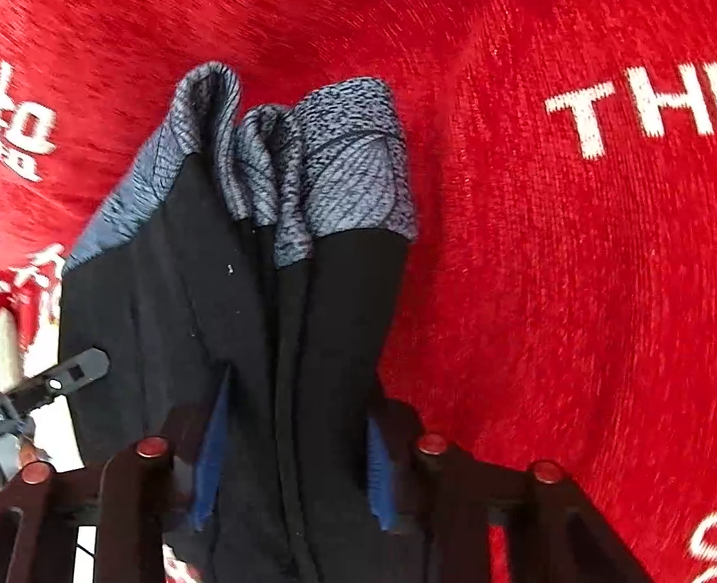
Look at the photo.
For the pants located at [274, 347] and the spot at pixel [93, 337], whose distance to the camera is larger?
Answer: the spot at pixel [93, 337]
Could you estimate how far the spot at pixel [309, 365] is from the camera? (Unit: centimetres) Roughly is fine.
Answer: 11 centimetres
Find the depth of the spot at pixel [103, 77]. (Unit: centimetres) Roughly is fine.
Answer: 14 centimetres
How far is the spot at pixel [518, 281] from where the picture was taken? (Unit: centimetres) Roughly is fine.
Answer: 12 centimetres
Which is the far one, the spot at pixel [330, 440] or the spot at pixel [495, 234]?
Answer: the spot at pixel [495, 234]
dist the spot at pixel [495, 234] to the pants located at [274, 347]? (Unit: centimetres) Roughly is fine.
Answer: 8 centimetres
Estimate the true distance between the spot at pixel [309, 365] and the spot at pixel [103, 77]. (Unit: centimetres) Roughly is fine.
Answer: 17 centimetres
